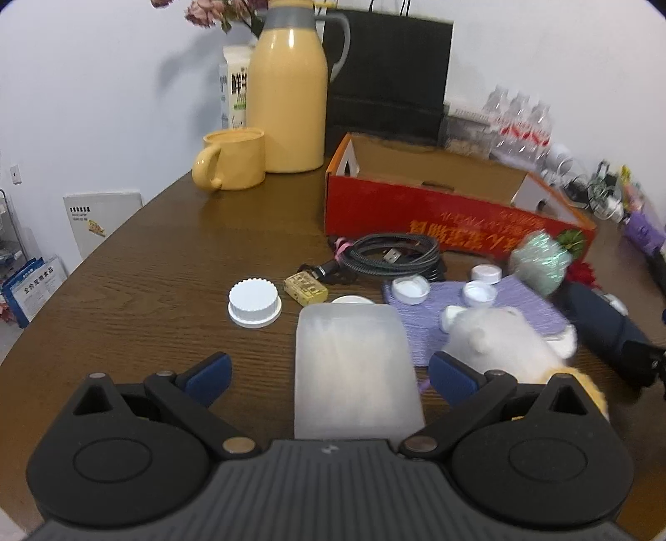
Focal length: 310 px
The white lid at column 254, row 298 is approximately forty millimetres in width.
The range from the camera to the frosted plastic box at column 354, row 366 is one hundred fifty-four millimetres.
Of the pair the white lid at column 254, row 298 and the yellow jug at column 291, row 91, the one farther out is the yellow jug.
